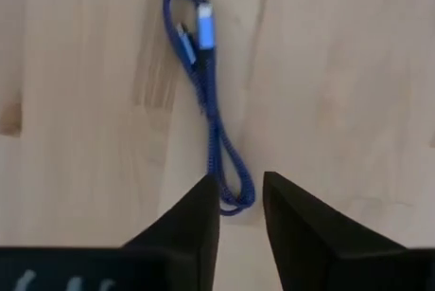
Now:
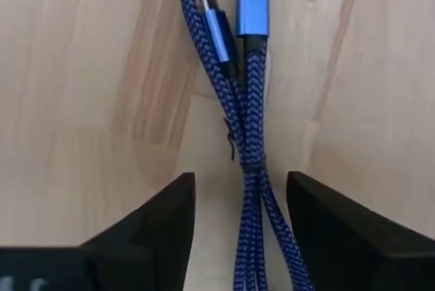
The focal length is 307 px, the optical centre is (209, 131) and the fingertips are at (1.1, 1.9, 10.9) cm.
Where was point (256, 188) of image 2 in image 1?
[215, 127]
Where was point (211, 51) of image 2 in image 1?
[185, 57]
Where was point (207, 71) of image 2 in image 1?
[184, 66]
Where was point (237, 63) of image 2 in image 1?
[201, 62]
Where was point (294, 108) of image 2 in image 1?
[233, 81]
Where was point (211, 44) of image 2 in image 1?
[185, 54]
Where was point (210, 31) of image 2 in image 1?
[184, 47]
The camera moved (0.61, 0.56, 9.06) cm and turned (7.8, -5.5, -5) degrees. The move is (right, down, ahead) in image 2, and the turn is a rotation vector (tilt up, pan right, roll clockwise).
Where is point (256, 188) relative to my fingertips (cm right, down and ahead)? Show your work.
In image 1: (215, 127)
Lens distortion: small
Corrected for the turn = (215, 127) rotated by (-7.8, 5.5, 5) degrees = (243, 171)
Parallax in y = 171 - 188 = -17 px
Pixels from centre = 171 - 131 = 40 px
Depth = (focal length * move down - pixels from centre * move ahead) / parallax = (307 * 0.56 - 40 * 9.06) / (-17) = (171.92 - 362.4) / (-17) = -190.48 / (-17) = 11.2 cm
Right of the camera = (x - centre x) * depth / focal length = (256 - 209) * 11.2 / 307 = 1.7 cm
Down from the camera = (y - centre y) * depth / focal length = (188 - 131) * 11.2 / 307 = 2.1 cm
Offset = (right, down, depth) - fingertips = (1.7, 2.1, 11.2) - (1.1, 1.9, 10.9) = (0.6, 0.2, 0.3) cm
Between the fingers? yes
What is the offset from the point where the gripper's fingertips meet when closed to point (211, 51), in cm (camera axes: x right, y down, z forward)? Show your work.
In image 1: (185, 57)
Lens distortion: small
Corrected for the turn = (185, 57) rotated by (-7.8, 5.5, 5) degrees = (219, 100)
Parallax in y = 100 - 51 = 49 px
Pixels from centre = 100 - 131 = -31 px
Depth = (focal length * move down - pixels from centre * move ahead) / parallax = (307 * 0.56 - (-31) * 9.06) / 49 = (171.92 - (-280.86)) / 49 = 452.78 / 49 = 9.2 cm
Right of the camera = (x - centre x) * depth / focal length = (211 - 209) * 9.2 / 307 = 0.1 cm
Down from the camera = (y - centre y) * depth / focal length = (51 - 131) * 9.2 / 307 = -2.4 cm
Offset = (right, down, depth) - fingertips = (0.1, -2.4, 9.2) - (1.1, 1.9, 10.9) = (-1.0, -4.3, -1.7) cm
Between the fingers? no
